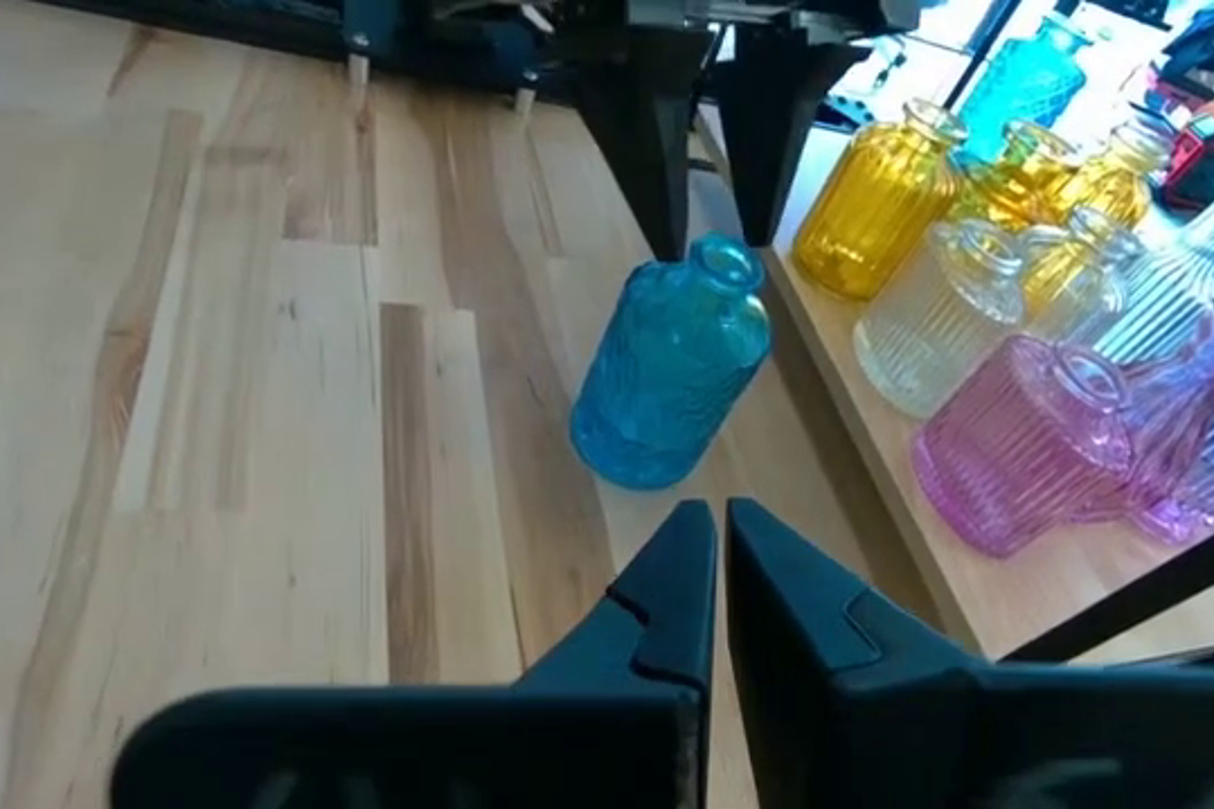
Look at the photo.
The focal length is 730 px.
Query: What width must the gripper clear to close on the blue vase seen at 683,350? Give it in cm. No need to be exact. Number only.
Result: 6
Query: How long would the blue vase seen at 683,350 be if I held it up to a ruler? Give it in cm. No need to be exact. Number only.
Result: 11
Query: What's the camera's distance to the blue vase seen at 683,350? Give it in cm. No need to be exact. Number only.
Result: 26
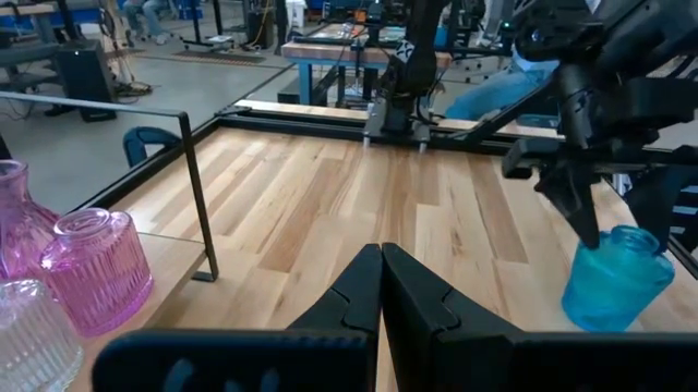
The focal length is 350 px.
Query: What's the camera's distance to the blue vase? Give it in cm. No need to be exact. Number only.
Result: 30
